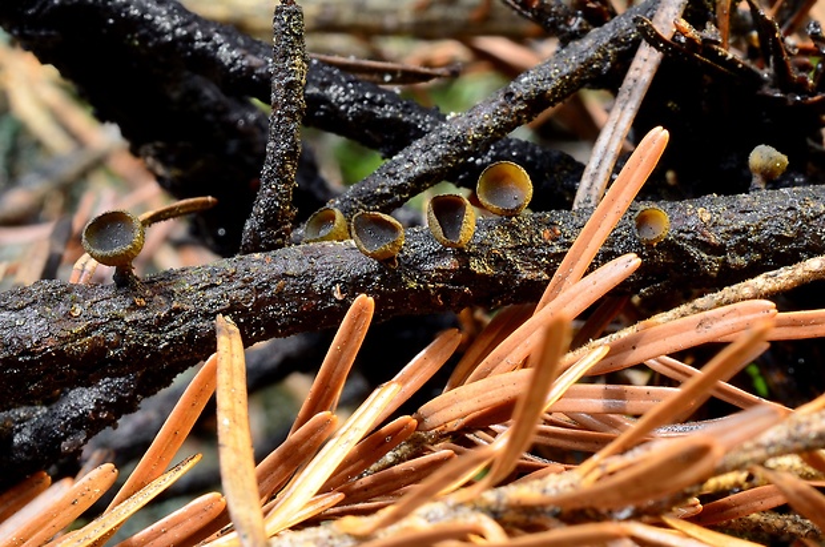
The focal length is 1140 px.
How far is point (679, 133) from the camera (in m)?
0.075
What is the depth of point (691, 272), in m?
0.066
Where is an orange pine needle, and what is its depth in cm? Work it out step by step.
Location: (607, 213)
Endpoints: (538, 310), (664, 129)
Size in pixels = sqrt((664 - 538)^2 + (310 - 129)^2) = 221 px
Physical size ≈ 1.2 cm
Depth = focal length * physical size / size in pixels = 1140 * 1.2 / 221 = 6.2 cm
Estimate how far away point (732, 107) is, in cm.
7.3
